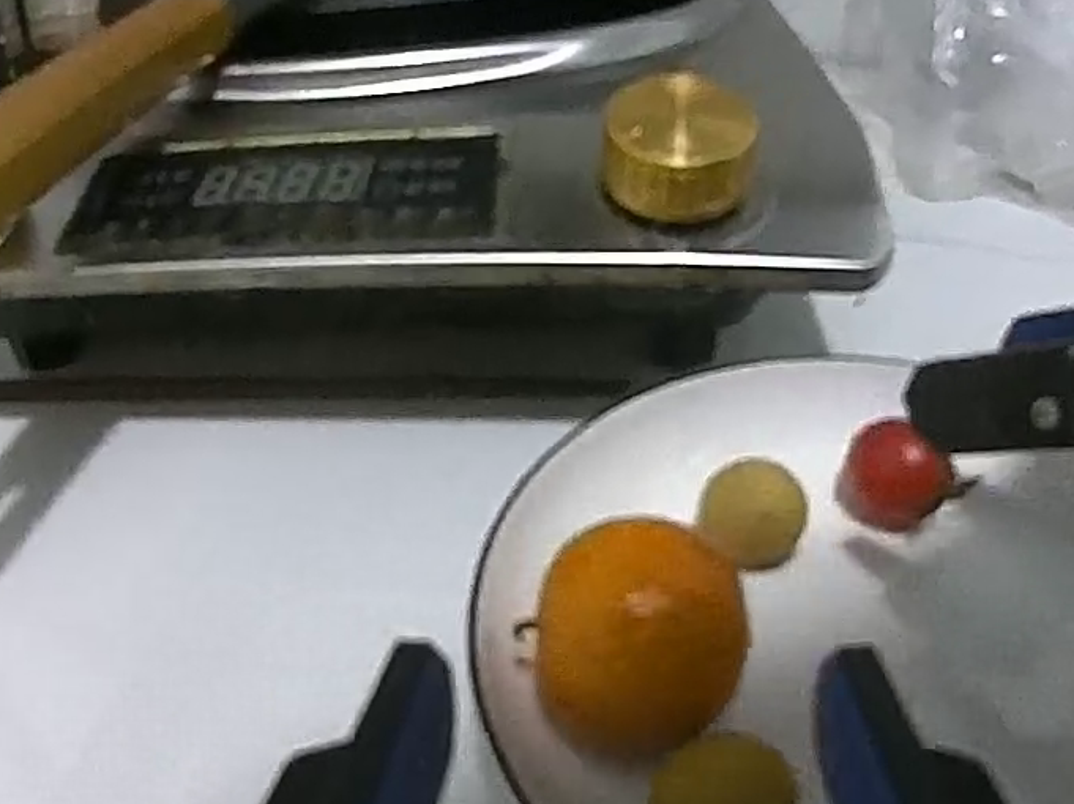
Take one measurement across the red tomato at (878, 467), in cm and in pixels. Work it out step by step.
True size ≈ 2.7 cm
Edges: (850, 439), (926, 516)
Size in the image = √((926 - 850)² + (516 - 439)²) = 108 px
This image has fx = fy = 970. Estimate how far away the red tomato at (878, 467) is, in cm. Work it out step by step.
Distance from the camera = focal length × true size / size in the image = 970 × 2.7 / 108 = 24.2 cm
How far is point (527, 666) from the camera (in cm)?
17.4
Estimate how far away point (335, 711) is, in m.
0.20
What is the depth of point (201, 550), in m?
0.23
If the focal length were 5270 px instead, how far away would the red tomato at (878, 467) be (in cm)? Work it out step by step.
Distance from the camera = focal length × true size / size in the image = 5270 × 2.7 / 108 = 131.8 cm
